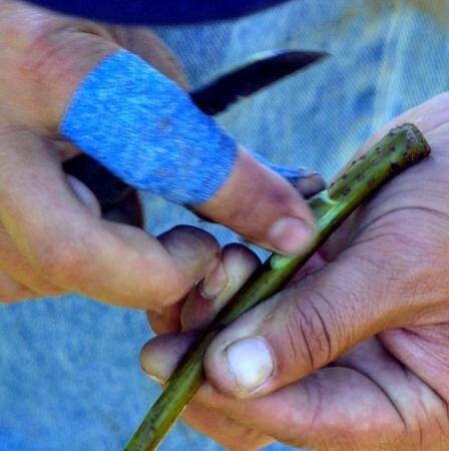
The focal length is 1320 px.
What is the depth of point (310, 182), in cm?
40.2
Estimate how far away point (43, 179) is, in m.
0.354
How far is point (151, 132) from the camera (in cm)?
34.7
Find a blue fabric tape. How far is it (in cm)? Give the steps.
Position in the image: (148, 131)
Opposite edges: (80, 85), (222, 183)
Span in pixels = sqrt((222 - 80)^2 + (183 - 85)^2) = 173 px
Actual span ≈ 4.6 cm
Depth = focal length * actual span / span in pixels = 1320 * 4.6 / 173 = 35.1 cm
